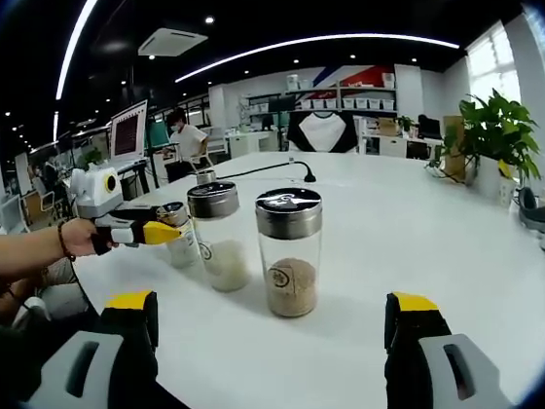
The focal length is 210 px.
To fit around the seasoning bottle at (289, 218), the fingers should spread 1.9 inches.
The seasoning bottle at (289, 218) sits 5.6 inches from the camera.
